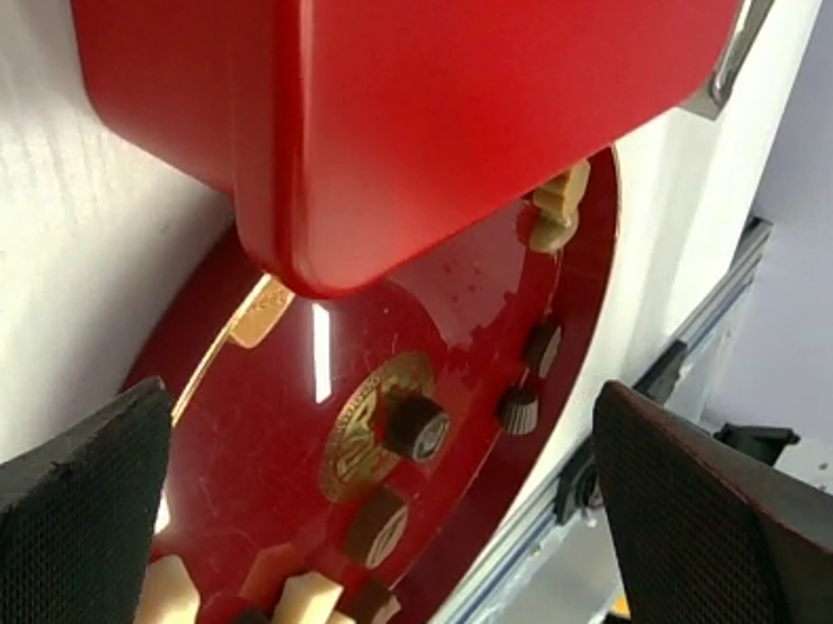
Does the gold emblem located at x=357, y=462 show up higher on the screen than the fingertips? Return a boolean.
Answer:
false
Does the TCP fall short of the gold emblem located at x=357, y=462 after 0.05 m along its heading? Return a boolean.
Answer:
true
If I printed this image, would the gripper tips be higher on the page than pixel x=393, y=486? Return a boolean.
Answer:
true
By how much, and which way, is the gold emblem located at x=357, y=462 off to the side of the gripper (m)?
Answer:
left by 0.013 m
